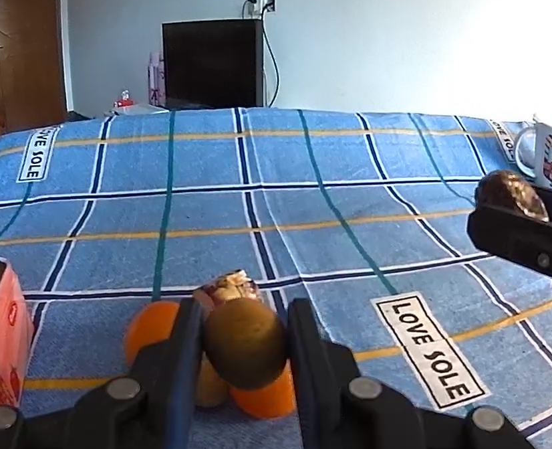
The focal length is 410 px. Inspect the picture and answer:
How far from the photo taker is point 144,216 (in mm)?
353

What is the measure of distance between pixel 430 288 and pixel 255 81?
59.55 inches

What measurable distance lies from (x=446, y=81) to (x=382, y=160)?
38.82 inches

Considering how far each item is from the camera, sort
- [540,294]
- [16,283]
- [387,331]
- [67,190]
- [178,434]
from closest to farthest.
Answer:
[178,434] → [16,283] → [387,331] → [540,294] → [67,190]

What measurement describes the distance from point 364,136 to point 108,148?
11.73 inches

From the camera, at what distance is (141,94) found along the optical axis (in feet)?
9.007

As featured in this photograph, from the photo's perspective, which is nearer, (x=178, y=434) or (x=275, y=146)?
(x=178, y=434)

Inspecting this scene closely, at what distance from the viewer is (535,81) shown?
1028mm

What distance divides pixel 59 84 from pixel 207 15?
2.691 meters

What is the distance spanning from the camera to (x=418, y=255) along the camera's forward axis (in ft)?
1.026

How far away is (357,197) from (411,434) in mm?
355

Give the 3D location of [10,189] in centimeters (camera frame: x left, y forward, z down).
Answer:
(28.3, 37.0, -3.5)

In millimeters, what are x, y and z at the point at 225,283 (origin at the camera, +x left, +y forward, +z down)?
(27, 221, 32)

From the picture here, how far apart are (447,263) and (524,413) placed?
149 millimetres

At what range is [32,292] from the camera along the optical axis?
0.243 m

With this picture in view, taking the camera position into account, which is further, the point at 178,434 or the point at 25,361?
the point at 25,361

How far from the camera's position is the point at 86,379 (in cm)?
18.6

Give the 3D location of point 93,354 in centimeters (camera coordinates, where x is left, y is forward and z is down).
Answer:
(10.0, 20.2, 7.3)

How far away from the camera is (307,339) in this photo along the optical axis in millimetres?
99

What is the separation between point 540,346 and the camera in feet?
0.699

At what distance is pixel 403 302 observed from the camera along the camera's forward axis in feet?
0.846

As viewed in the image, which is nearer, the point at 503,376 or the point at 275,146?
the point at 503,376

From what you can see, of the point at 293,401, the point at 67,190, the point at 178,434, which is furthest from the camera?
the point at 67,190
